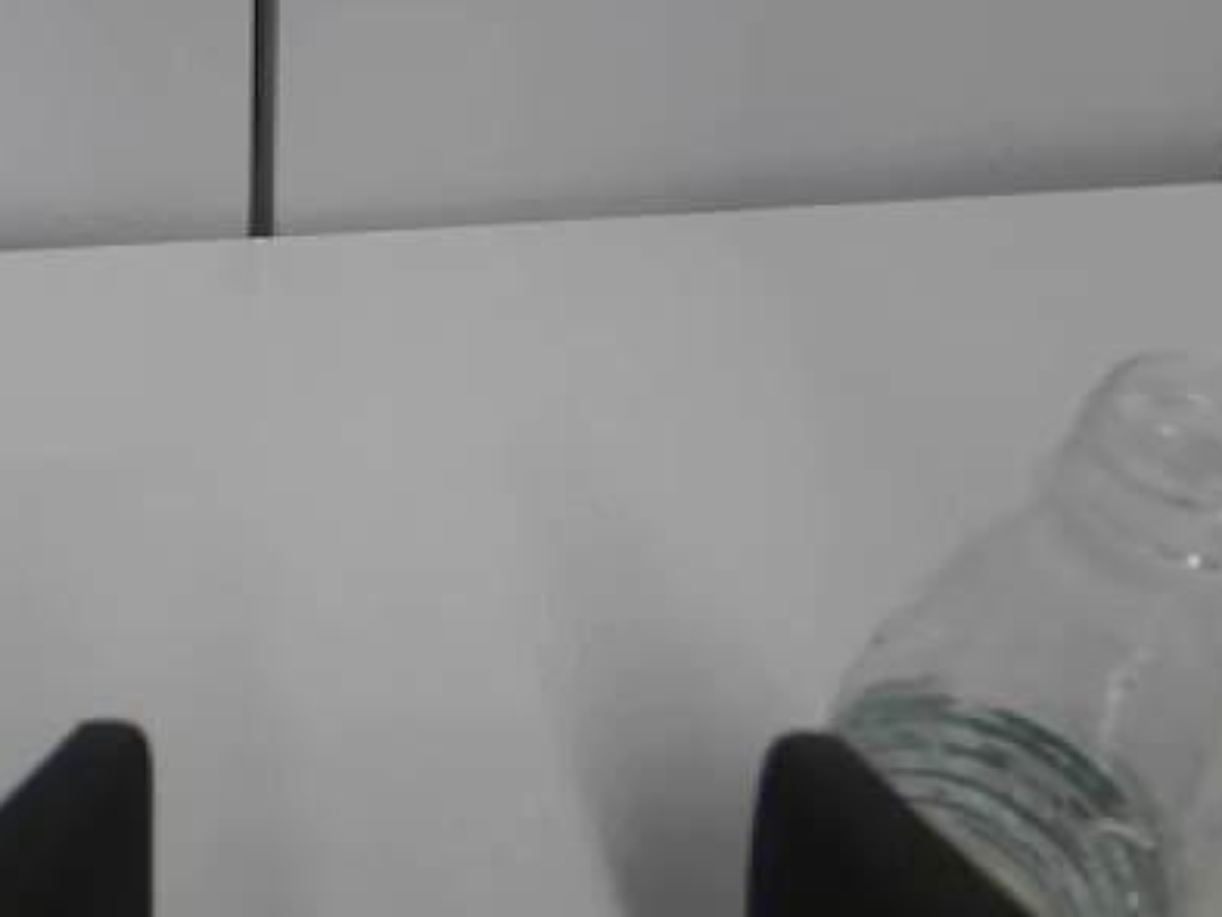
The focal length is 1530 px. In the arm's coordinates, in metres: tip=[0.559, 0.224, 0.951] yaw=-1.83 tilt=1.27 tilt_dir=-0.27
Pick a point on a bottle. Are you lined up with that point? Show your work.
Bottle: pixel (1080, 666)
Going straight down, the gripper lands: below the image
Error right in the image ≈ 0.086 m
Error up in the image ≈ 0.067 m
Image right, in the arm's axes = (cos(yaw), sin(yaw)) = (cos(-1.83), sin(-1.83)) = (-0.256, -0.967)
Image up, in the arm's axes = (-sin(yaw), cos(yaw)) = (0.967, -0.256)
Move = error right × image right + error up × image up = 0.086 × (-0.256, -0.967) + 0.067 × (0.967, -0.256) = (0.043, -0.100) m
Goal = tip + move = (0.559, 0.224) + (0.043, -0.100) = (0.602, 0.124) m
Length of the move = √(0.043² + (-0.100)²) = 0.109 m
Lined up (within 0.02 m)? 0.109 ≥ 0.02, so no
